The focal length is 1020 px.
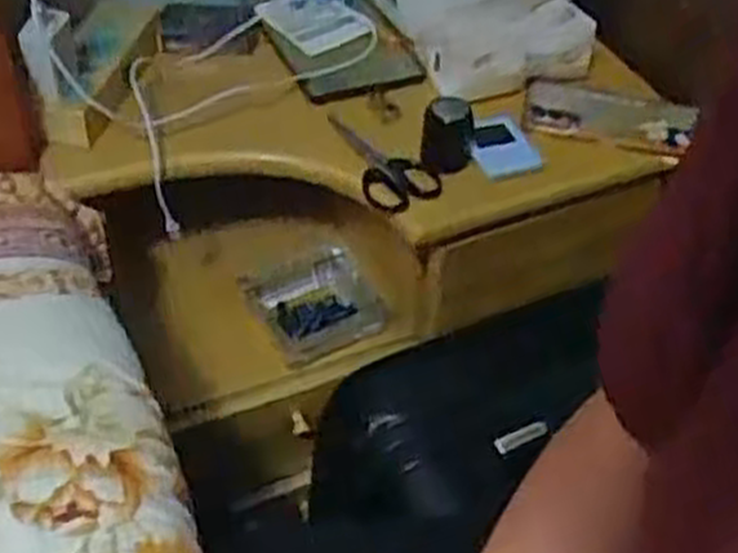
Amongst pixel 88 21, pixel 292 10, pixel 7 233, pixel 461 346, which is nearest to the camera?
pixel 7 233

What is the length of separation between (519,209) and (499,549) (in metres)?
0.46

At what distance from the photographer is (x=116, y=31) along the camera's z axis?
0.95 m

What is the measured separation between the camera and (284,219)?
1013 millimetres

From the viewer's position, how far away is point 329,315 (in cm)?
92.8

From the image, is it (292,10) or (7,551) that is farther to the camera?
(292,10)

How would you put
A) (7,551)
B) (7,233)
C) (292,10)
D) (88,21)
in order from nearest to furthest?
(7,551) < (7,233) < (88,21) < (292,10)

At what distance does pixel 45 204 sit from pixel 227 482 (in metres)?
0.33

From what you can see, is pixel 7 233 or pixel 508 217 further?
pixel 508 217

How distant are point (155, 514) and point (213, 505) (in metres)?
0.37

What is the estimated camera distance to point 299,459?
3.193 ft

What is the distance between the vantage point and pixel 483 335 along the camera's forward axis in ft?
2.73

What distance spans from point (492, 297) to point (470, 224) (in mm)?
126

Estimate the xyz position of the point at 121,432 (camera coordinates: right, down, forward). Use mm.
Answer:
(-148, 93, 626)

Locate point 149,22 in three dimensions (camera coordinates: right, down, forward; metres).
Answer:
(-0.208, -0.241, 0.979)

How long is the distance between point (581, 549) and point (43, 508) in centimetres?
31.5

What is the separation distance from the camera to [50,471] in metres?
0.60

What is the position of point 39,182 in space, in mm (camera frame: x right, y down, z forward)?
(-251, -72, 795)

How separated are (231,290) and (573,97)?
0.38 meters

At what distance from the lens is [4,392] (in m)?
0.64

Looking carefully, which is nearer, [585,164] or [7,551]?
[7,551]

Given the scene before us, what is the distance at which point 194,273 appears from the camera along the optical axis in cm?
99.3

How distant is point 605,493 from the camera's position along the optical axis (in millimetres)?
413
